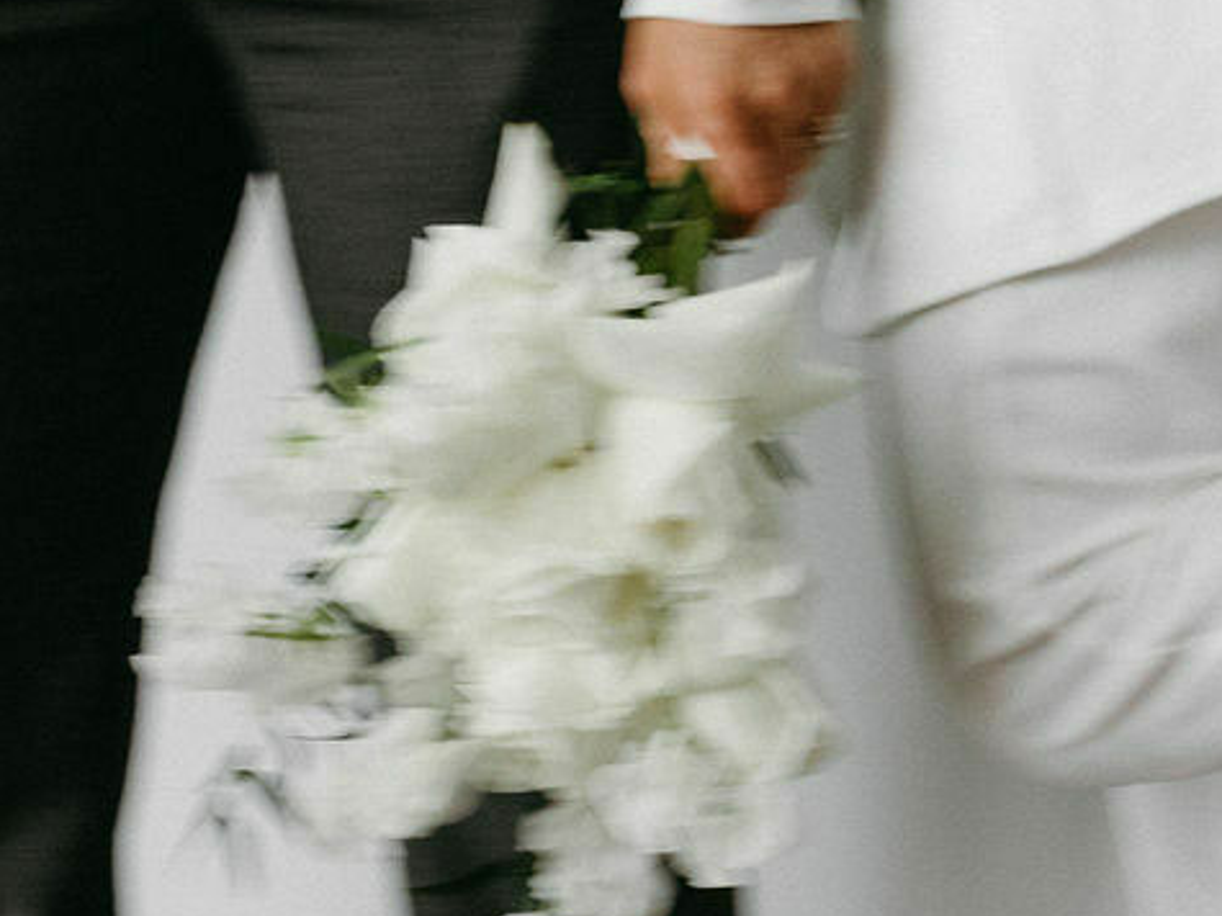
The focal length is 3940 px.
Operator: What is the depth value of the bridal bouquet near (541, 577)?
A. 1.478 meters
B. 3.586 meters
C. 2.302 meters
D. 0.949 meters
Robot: A
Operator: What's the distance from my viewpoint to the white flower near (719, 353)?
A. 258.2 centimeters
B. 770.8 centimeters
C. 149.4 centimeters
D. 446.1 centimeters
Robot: C
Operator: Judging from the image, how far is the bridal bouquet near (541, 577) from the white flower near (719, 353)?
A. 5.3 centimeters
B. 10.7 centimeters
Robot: B
